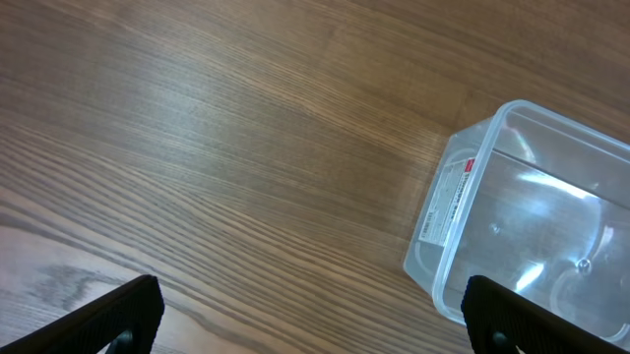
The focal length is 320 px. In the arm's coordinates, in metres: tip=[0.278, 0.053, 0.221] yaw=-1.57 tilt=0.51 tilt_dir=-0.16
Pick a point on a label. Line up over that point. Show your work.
Label: at (456, 171)
Going straight down, the gripper lands at: (293, 222)
Error right in the image ≈ 0.139 m
Error up in the image ≈ 0.051 m
Image right, in the arm's axes = (cos(yaw), sin(yaw)) = (cos(-1.57), sin(-1.57)) = (0.001, -1.000)
Image up, in the arm's axes = (-sin(yaw), cos(yaw)) = (1.000, 0.001)
Move = error right * image right + error up * image up = 0.139 * (0.001, -1.000) + 0.051 * (1.000, 0.001) = (0.051, -0.139) m
Goal = tip + move = (0.278, 0.053) + (0.051, -0.139) = (0.329, -0.086) m
Distance to move = sqrt(0.051^2 + (-0.139)^2) = 0.148 m
Lined up already (within 0.02 m)? 0.148 >= 0.02, so no
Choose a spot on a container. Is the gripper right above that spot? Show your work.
Container: at (524, 221)
Going straight down, the gripper lands at: (293, 222)
Error right in the image ≈ 0.258 m
Error up in the image ≈ 0.001 m
Image right, in the arm's axes = (cos(yaw), sin(yaw)) = (cos(-1.57), sin(-1.57)) = (0.001, -1.000)
Image up, in the arm's axes = (-sin(yaw), cos(yaw)) = (1.000, 0.001)
Move = error right * image right + error up * image up = 0.258 * (0.001, -1.000) + 0.001 * (1.000, 0.001) = (0.001, -0.258) m
Goal = tip + move = (0.278, 0.053) + (0.001, -0.258) = (0.279, -0.205) m
Distance to move = sqrt(0.001^2 + (-0.258)^2) = 0.258 m
Lined up (within 0.02 m)? 0.258 >= 0.02, so no
